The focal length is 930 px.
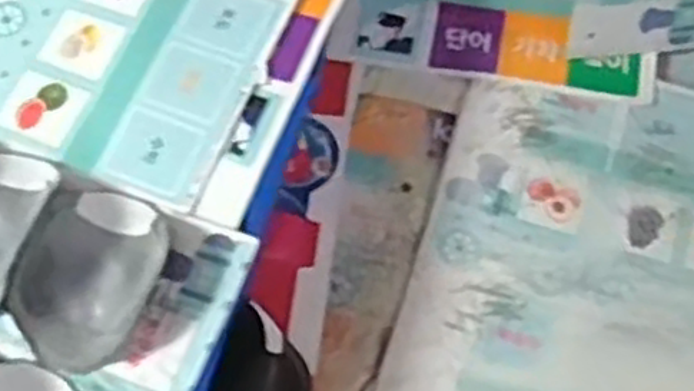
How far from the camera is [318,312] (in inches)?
35.12

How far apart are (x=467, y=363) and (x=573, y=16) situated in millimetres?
372

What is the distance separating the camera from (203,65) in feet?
2.645

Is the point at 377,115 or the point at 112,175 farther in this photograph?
the point at 377,115

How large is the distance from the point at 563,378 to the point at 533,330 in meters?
0.049

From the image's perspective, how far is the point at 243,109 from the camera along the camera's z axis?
2.605ft

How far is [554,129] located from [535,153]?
33 millimetres

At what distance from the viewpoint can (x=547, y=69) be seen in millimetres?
1014

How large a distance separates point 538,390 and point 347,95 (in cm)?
35.7

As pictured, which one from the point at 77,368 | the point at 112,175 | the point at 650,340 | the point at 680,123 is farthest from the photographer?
the point at 680,123

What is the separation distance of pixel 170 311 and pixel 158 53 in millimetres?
238

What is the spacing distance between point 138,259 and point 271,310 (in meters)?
0.200

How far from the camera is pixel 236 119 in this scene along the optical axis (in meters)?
0.788

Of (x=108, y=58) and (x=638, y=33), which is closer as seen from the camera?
(x=108, y=58)

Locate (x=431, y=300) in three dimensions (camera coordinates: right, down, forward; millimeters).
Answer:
(79, 98, 897)

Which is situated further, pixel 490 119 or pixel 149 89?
pixel 490 119

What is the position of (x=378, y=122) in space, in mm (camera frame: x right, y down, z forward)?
(33, -78, 984)

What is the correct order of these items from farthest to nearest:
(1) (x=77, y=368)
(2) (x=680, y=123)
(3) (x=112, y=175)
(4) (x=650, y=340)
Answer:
(2) (x=680, y=123)
(4) (x=650, y=340)
(3) (x=112, y=175)
(1) (x=77, y=368)

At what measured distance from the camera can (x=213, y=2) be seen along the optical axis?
839 mm

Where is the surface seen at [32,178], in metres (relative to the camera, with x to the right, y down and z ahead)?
(-0.259, -0.014, 0.747)

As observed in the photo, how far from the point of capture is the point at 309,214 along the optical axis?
93.9cm

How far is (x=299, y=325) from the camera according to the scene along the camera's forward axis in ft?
2.903

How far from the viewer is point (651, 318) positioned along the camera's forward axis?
35.12 inches
